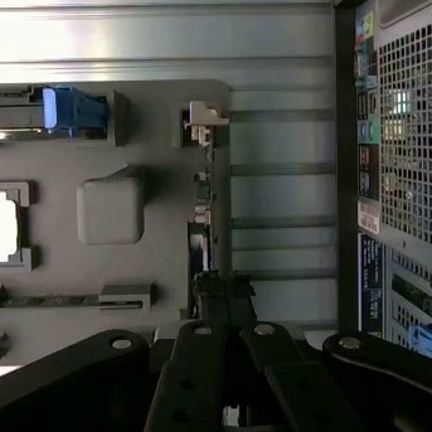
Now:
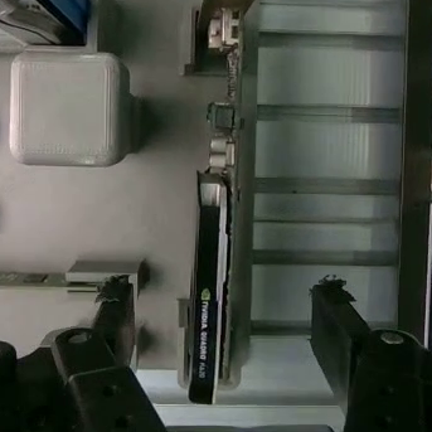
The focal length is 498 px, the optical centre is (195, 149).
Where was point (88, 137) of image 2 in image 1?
[123, 230]
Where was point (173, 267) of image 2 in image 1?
[174, 288]
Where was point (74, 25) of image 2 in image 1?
[98, 126]
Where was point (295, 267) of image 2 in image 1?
[264, 281]
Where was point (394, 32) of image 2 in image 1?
[329, 106]
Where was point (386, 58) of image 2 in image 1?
[324, 126]
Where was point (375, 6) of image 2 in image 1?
[315, 88]
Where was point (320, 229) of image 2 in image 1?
[281, 254]
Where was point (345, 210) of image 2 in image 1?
[299, 239]
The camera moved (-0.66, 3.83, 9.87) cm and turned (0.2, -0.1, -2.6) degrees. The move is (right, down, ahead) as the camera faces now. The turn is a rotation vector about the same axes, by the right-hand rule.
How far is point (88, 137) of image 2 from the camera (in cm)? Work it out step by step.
Same point in image 1: (123, 230)
Lens distortion: small
With the camera's turn undone = (123, 230) rotated by (-0.2, 0.1, 2.6) degrees = (120, 228)
Shift in y = 228 - 137 = 91 px
Pixels from centre = 228 - 149 = 79 px
Depth = (focal length * move down - pixels from centre * move ahead) / shift = (498 * 3.83 - 79 * 9.87) / 91 = (1907.34 - 779.73) / 91 = 1127.61 / 91 = 12.4 cm
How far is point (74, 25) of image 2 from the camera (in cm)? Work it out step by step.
Same point in image 1: (98, 126)
Lens distortion: small
With the camera's turn undone = (98, 126) rotated by (-0.2, 0.1, 2.6) degrees = (100, 123)
Shift in y = 123 - 25 = 98 px
Pixels from centre = 123 - 149 = -26 px
Depth = (focal length * move down - pixels from centre * move ahead) / shift = (498 * 3.83 - (-26) * 9.87) / 98 = (1907.34 - (-256.62)) / 98 = 2163.96 / 98 = 22.1 cm
